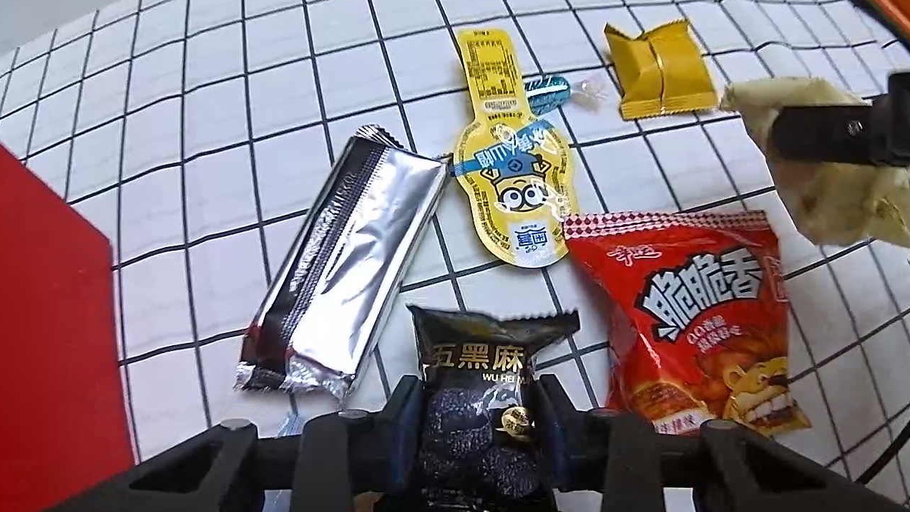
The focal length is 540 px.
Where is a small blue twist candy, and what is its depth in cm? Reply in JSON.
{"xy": [549, 92], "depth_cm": 24.9}
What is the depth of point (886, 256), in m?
0.245
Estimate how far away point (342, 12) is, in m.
0.277
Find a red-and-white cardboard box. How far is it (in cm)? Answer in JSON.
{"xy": [19, 300], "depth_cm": 13.1}
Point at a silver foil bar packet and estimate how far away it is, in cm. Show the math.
Pixel: (341, 257)
Endpoints: (289, 247), (392, 300)
Size in the image = √((392 − 289)² + (300 − 247)²) = 116 px
True size ≈ 4.6 cm
Distance = focal length × true size ÷ size in the image = 540 × 4.6 ÷ 116 = 21.4 cm
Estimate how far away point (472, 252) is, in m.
0.227
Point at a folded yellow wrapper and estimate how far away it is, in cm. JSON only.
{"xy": [659, 71], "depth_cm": 25.2}
